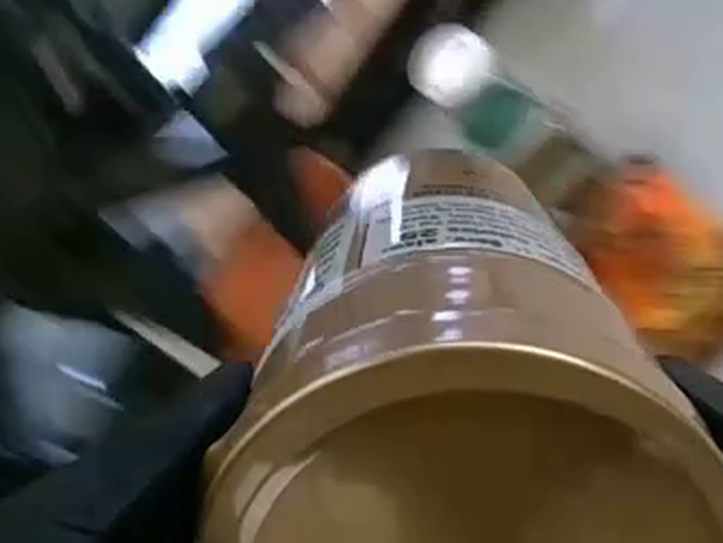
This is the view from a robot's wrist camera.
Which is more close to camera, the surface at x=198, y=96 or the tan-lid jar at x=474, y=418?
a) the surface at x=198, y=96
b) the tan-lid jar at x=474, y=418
b) the tan-lid jar at x=474, y=418
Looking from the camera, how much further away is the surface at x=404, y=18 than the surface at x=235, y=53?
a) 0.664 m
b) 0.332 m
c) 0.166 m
b) 0.332 m
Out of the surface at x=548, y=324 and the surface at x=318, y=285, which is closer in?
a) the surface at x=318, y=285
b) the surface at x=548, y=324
b) the surface at x=548, y=324
